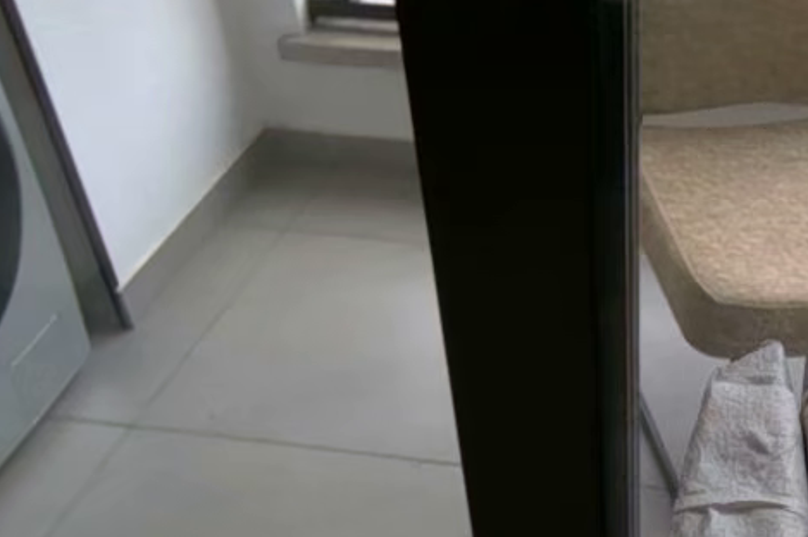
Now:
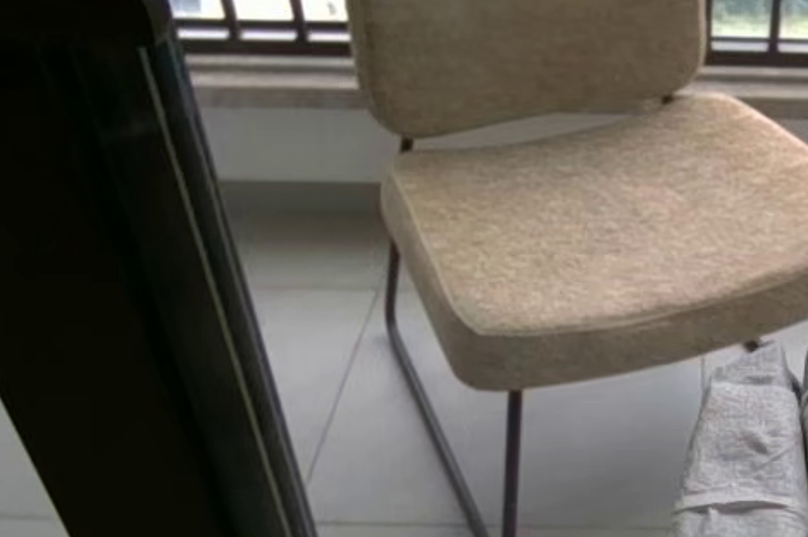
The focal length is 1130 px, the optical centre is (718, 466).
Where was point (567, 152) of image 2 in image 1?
[792, 138]
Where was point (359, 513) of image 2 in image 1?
hidden
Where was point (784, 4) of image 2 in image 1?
out of view
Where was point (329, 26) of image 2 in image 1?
hidden
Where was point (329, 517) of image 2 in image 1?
hidden
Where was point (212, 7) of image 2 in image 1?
out of view
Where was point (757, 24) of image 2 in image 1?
out of view
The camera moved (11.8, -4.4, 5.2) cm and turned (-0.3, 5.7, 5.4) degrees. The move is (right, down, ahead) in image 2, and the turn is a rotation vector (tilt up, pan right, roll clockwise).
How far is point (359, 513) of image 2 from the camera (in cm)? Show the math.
Same point in image 1: hidden, so can't triangulate
Depth by eye ≈ 162.3 cm
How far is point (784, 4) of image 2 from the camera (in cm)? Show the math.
Same point in image 1: out of view, so can't triangulate
Depth by eye ≈ 204.5 cm
